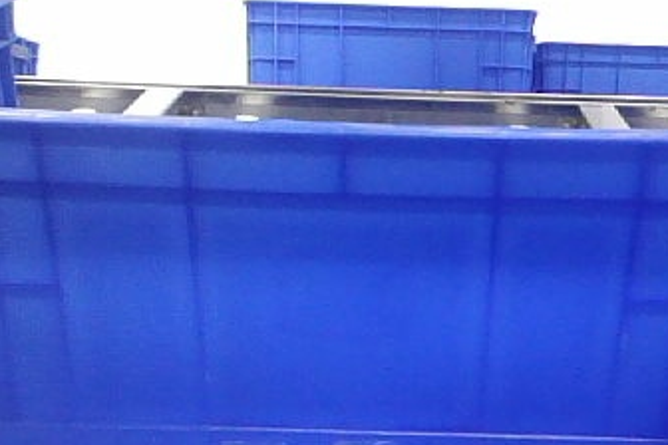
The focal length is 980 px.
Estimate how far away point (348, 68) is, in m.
1.479
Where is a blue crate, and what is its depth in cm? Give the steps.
Location: (319, 46)
Endpoints: (250, 42), (532, 52)
Size in pixels = √((532 - 250)² + (52 - 42)²) = 282 px
Physical size ≈ 42.8 cm
Distance = focal length · physical size / size in pixels = 980 · 42.8 / 282 = 148.7 cm
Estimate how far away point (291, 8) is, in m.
1.452
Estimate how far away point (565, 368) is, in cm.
48.1
